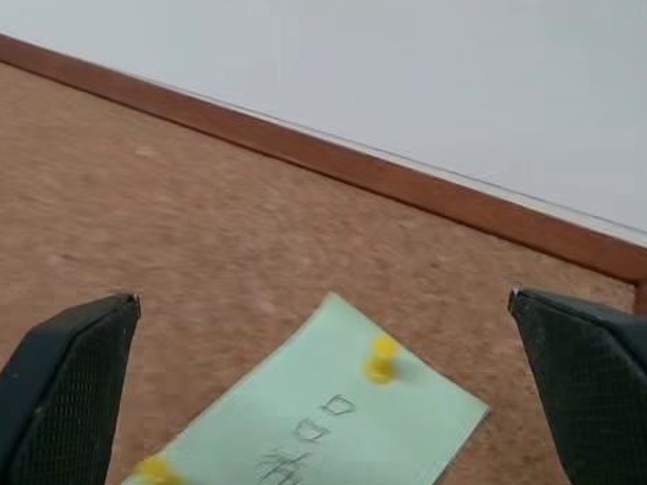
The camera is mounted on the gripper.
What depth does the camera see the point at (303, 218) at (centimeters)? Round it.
18 cm
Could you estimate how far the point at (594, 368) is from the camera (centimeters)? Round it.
8 cm
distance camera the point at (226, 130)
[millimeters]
212 mm
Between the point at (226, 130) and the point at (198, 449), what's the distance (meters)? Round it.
0.13 m
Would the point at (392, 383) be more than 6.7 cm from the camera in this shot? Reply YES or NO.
YES
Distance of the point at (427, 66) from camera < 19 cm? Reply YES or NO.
NO
